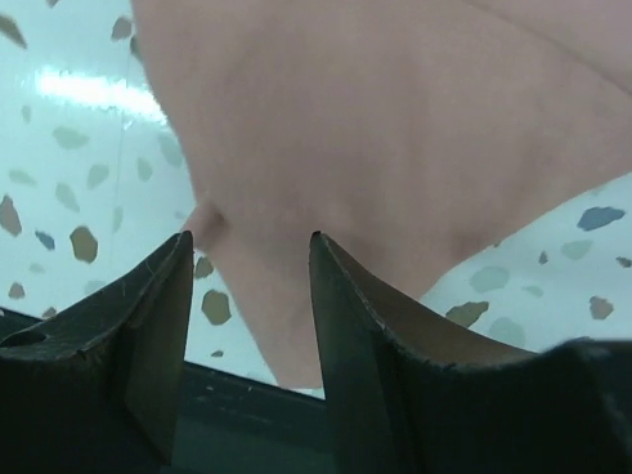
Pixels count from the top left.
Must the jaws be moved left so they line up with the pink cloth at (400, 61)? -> No
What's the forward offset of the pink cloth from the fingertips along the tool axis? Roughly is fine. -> 8 centimeters
